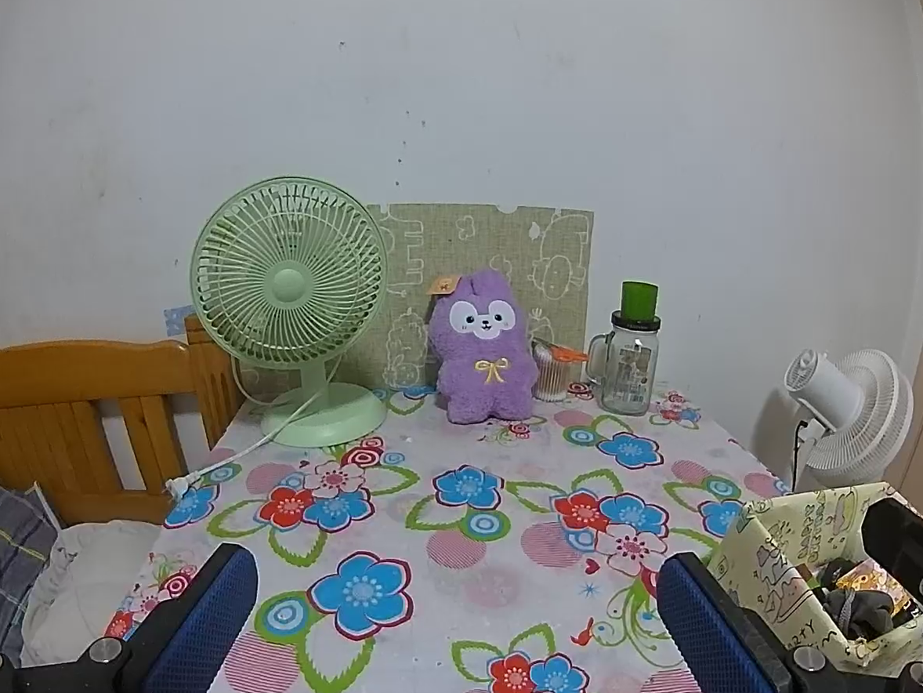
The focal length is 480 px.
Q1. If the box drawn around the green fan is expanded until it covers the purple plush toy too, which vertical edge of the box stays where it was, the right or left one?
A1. left

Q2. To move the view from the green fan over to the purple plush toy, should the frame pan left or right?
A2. right

